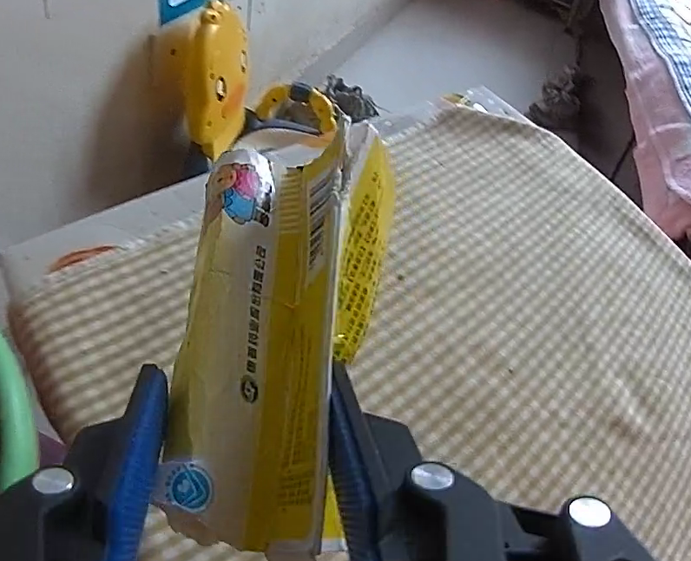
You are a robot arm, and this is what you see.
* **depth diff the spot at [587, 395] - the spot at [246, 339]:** 8.9 inches
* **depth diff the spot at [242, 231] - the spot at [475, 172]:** -13.3 inches
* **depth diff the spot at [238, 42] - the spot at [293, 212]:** 23.7 inches
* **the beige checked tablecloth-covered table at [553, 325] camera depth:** 15.0 inches
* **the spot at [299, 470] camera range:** 4.1 inches
